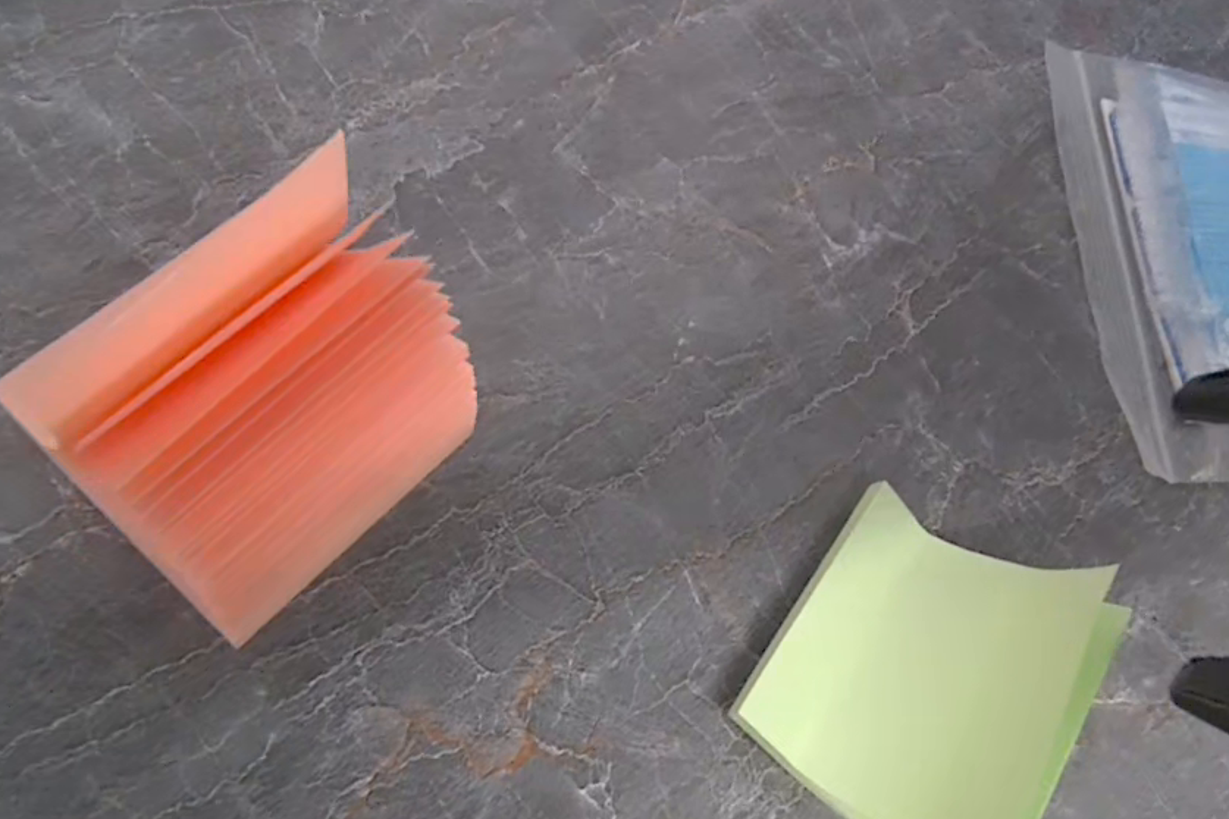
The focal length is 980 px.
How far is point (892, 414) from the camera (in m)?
0.290
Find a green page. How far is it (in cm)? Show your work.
Pixel: (916, 696)
Edges: (785, 623), (1070, 752)
Size in pixels = sqrt((1070 - 785)^2 + (752 - 623)^2) = 313 px
True size: about 7.6 cm
Distance = focal length * true size / size in pixels = 980 * 7.6 / 313 = 23.8 cm
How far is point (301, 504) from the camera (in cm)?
20.2
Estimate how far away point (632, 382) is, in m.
0.270
